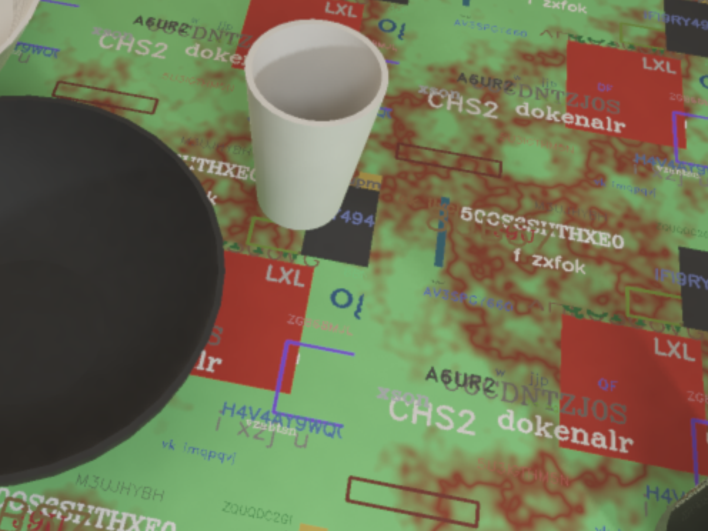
* **the surface at (221, 321) depth value:** 46.2 centimeters.
* **camera range to the cup at (313, 89):** 47.4 centimeters.
* **the surface at (393, 316) distance to camera:** 47.6 centimeters.
